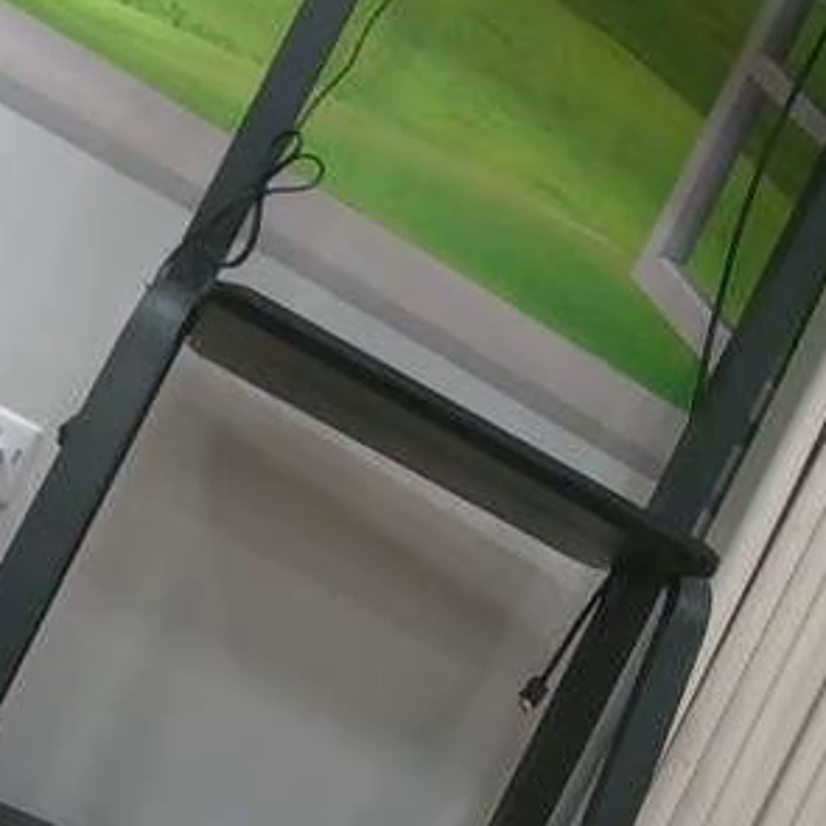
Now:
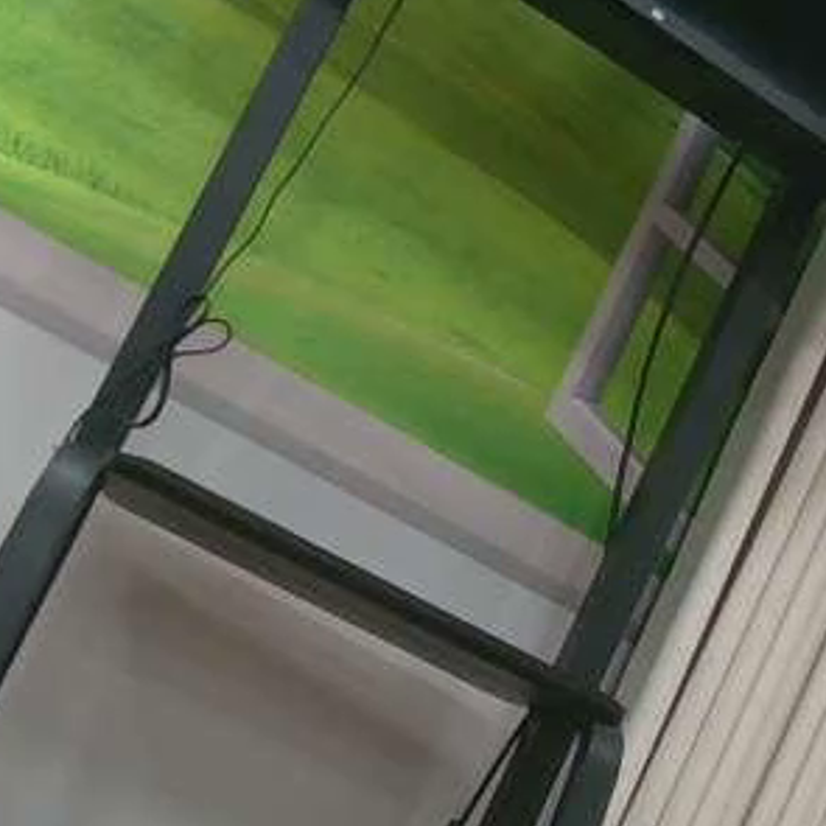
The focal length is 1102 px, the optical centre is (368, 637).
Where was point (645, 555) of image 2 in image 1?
[729, 424]
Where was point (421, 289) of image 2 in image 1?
[508, 139]
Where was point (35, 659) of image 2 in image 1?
[117, 512]
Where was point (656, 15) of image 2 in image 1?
out of view
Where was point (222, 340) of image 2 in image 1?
[313, 178]
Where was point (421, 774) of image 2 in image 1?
[498, 638]
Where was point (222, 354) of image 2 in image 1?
[310, 196]
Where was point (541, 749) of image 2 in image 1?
[625, 608]
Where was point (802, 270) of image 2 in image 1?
out of view
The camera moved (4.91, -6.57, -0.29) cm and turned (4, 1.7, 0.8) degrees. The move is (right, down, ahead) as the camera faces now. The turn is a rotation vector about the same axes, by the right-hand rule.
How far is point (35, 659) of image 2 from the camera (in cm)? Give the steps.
Match in image 1: (117, 512)
Lens distortion: small
Corrected for the turn = (117, 512) rotated by (-4, -1.7, -0.8) degrees = (83, 593)
Disparity in y = 593 - 659 = -66 px
Pixels from centre = 593 - 637 = -44 px
Depth = (focal length * move down - pixels from centre * move ahead) / disparity = (1102 * (-6.57) - (-44) * (-0.29)) / (-66) = (-7240.14 - 12.76) / (-66) = -7252.9 / (-66) = 109.9 cm
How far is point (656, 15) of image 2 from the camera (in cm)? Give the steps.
Match in image 1: out of view, so can't triangulate
Estimated depth ~ 94.7 cm
